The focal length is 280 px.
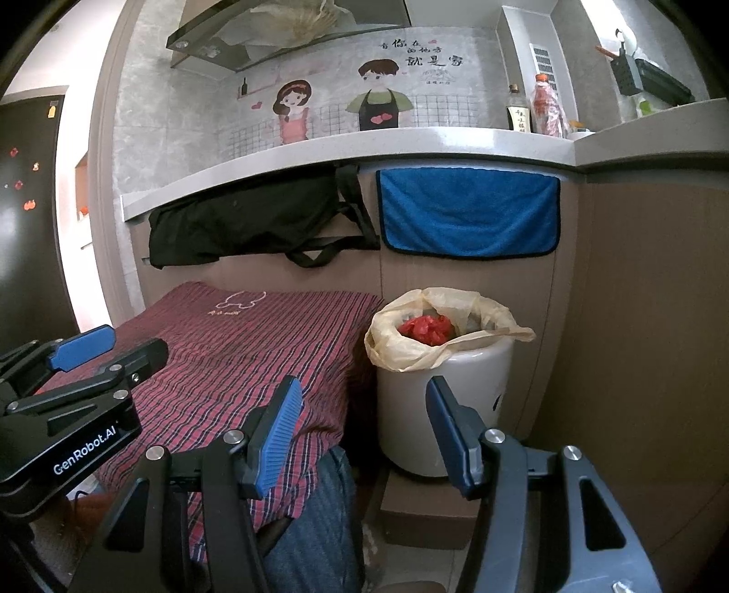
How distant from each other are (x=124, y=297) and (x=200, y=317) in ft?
1.953

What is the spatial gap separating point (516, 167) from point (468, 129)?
118mm

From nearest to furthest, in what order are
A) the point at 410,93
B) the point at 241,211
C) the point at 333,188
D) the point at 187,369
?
the point at 187,369
the point at 333,188
the point at 241,211
the point at 410,93

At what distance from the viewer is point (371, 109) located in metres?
0.915

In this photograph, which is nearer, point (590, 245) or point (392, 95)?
point (590, 245)

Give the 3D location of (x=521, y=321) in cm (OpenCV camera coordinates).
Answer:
(33.5, 2.7, 52.2)

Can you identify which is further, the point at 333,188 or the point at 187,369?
the point at 333,188

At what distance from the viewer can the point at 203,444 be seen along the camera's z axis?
0.717 feet

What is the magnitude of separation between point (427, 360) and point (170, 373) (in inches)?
14.26

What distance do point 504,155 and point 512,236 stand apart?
0.505ft

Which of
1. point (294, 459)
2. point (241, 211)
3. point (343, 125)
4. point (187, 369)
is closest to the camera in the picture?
point (294, 459)

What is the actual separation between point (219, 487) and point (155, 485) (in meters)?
0.021

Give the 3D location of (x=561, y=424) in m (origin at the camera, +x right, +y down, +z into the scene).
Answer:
(0.422, 0.246, 0.445)

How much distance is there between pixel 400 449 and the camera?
0.429 m

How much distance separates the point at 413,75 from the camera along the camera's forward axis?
80.9 cm

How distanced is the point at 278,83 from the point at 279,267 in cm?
101.3

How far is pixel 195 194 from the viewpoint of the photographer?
605mm

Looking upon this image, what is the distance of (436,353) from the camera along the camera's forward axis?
13.28 inches

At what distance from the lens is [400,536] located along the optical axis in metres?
0.431

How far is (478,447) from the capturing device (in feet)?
0.228

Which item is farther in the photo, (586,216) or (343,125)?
(343,125)

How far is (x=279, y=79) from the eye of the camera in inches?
36.63

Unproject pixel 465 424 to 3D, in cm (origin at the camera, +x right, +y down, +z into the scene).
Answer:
(3.4, 3.8, 8.1)
